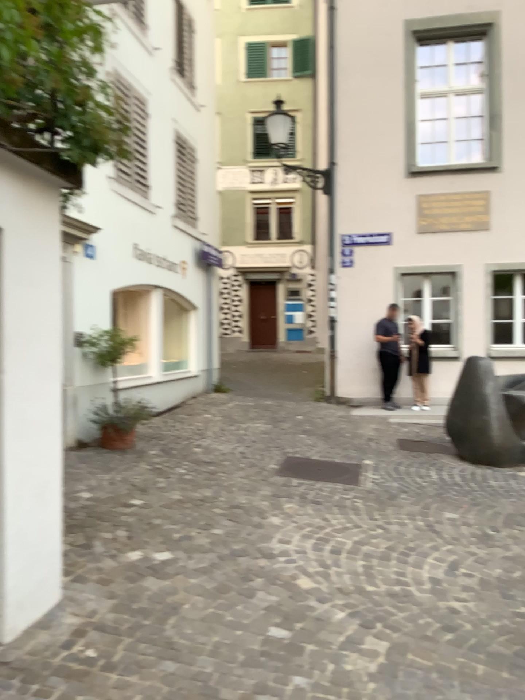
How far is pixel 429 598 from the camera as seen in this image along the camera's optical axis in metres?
3.32

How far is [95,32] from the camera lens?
2.67m

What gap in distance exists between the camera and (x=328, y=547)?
3.91 metres

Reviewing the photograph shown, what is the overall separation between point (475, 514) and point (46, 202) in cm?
409

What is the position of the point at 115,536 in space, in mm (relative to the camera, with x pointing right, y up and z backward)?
(-969, -1224, -3770)

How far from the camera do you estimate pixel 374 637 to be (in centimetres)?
283

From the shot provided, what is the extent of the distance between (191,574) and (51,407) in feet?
4.20

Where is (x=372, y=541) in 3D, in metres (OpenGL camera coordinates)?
(0.76, -1.37, -4.09)

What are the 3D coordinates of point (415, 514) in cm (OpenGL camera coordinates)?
(125, -136, -475)

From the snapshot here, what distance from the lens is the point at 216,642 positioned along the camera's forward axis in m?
2.65

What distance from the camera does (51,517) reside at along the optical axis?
111 inches

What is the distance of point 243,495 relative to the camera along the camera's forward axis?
4840mm

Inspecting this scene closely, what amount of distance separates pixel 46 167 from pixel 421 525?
3.63m

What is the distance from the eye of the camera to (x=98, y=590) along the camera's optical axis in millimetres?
3037

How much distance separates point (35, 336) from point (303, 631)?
6.27 ft

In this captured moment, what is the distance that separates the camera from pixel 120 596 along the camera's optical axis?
118 inches

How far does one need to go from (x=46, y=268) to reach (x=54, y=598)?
1.62 metres
